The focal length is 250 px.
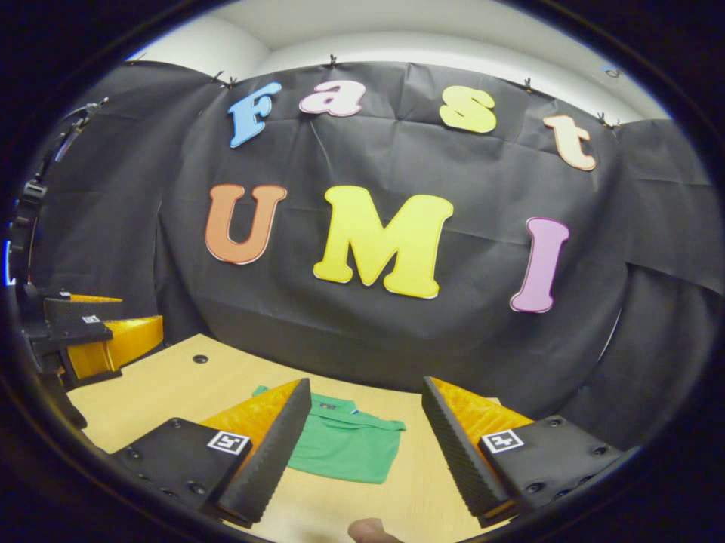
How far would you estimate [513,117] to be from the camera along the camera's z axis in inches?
22.98

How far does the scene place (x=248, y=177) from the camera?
0.69m

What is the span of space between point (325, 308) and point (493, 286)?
479mm

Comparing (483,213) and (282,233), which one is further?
(282,233)

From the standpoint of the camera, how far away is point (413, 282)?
64.3 centimetres

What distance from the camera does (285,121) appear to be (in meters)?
0.66

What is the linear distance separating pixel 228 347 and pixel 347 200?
2.327ft

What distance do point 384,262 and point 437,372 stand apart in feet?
1.36

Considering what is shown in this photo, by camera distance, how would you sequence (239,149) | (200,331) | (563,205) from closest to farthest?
(563,205) → (239,149) → (200,331)

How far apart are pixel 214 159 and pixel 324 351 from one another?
2.833ft

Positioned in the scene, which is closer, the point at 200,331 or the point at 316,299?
the point at 316,299

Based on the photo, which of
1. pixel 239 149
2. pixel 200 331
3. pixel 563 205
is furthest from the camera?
pixel 200 331

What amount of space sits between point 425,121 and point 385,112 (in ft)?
0.45

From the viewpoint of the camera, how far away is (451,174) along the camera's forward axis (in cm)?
62.6

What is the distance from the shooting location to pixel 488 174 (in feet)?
1.99

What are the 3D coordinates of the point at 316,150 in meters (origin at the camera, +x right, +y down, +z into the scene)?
(-0.142, -0.428, 0.659)

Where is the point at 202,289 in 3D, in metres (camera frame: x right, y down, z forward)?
(-0.577, 0.071, 0.738)

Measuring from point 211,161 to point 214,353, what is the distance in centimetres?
78.3

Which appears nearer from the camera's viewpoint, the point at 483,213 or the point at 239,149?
the point at 483,213

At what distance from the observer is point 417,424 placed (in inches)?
20.21

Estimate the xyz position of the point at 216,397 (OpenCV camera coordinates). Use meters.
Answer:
(-0.390, 0.374, 0.474)

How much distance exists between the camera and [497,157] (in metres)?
0.60

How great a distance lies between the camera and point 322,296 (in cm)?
67.9
